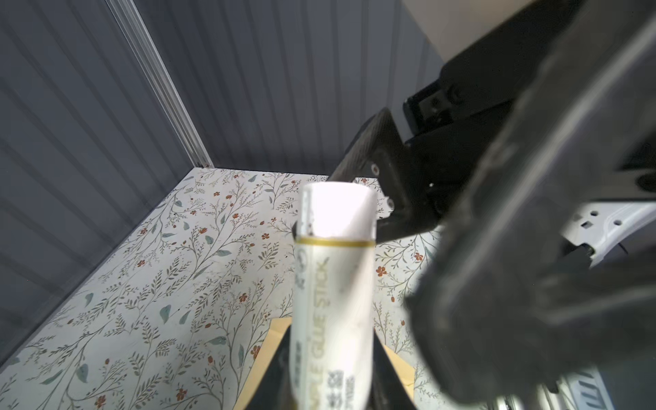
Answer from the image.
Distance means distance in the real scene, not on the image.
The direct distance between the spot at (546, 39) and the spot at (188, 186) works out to 72.5 cm.
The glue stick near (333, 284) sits 6.2 cm from the camera.
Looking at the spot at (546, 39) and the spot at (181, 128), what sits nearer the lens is the spot at (546, 39).
